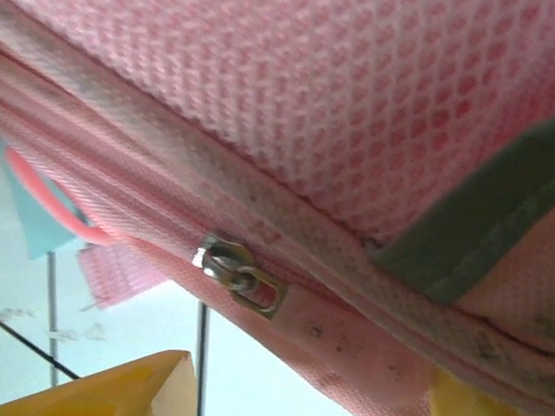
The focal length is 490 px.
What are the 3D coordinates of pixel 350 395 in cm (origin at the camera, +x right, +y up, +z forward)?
(1.4, -3.6, 9.2)

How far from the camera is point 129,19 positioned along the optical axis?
0.068m

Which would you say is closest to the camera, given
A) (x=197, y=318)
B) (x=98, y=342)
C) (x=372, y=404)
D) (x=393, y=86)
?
(x=393, y=86)

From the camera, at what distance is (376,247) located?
0.232ft

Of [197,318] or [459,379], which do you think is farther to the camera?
[197,318]

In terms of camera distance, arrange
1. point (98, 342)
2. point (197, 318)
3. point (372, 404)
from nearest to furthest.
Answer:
point (372, 404) < point (197, 318) < point (98, 342)

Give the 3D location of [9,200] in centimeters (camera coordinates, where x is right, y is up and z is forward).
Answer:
(-13.5, 0.4, 24.8)

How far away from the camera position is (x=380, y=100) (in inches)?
2.54

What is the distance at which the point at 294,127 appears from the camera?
0.068 m

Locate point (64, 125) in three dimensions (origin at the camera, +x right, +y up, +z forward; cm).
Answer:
(-4.1, 1.6, 9.4)

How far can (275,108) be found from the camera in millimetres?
68

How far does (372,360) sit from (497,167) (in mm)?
41

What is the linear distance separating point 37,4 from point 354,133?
0.051m

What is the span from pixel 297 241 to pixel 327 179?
10 millimetres

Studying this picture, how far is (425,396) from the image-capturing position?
8.8 cm

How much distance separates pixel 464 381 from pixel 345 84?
4.7 cm

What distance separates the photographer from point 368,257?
70 mm

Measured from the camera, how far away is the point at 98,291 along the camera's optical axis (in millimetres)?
208

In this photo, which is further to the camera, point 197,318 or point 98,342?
point 98,342

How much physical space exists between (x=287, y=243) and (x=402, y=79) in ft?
0.096

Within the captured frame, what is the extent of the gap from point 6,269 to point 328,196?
245 millimetres

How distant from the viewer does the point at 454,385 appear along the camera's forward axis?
77mm

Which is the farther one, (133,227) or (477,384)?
(133,227)
